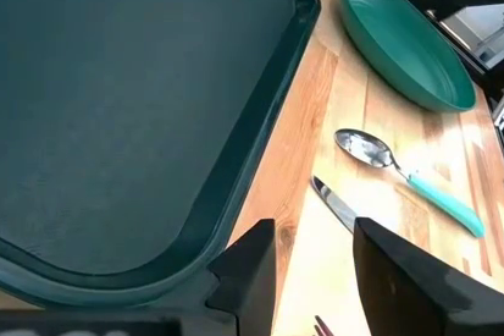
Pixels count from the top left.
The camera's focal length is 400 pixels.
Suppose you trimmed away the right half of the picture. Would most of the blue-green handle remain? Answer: no
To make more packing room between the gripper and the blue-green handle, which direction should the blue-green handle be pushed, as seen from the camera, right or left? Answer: right
